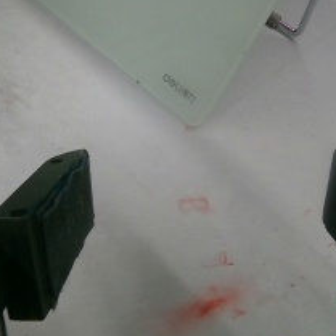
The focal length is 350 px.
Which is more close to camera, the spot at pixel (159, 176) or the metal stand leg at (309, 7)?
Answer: spot at pixel (159, 176)
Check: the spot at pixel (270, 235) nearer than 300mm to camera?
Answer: Yes.
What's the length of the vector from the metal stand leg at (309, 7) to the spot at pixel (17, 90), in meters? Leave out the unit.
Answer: 0.198
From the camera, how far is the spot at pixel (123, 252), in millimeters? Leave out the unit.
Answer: 140
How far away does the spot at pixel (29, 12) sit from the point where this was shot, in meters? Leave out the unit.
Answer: 0.217
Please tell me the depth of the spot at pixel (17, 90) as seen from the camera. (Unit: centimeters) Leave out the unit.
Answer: 17.8
